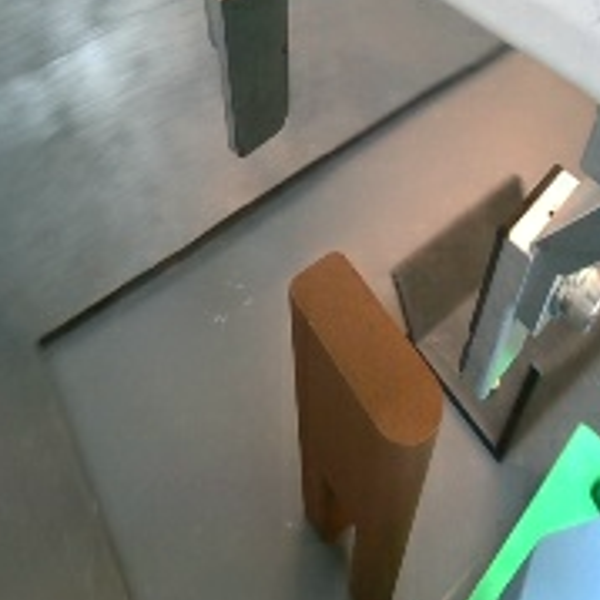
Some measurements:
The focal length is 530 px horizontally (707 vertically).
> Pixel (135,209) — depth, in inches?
14.9 inches
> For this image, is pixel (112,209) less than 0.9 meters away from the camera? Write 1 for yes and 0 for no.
1
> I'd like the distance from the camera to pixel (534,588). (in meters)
0.133 meters
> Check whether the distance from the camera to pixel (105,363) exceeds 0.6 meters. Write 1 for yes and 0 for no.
0
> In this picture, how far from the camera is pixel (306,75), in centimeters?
42.6 centimeters
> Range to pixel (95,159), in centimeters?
36.9 centimeters
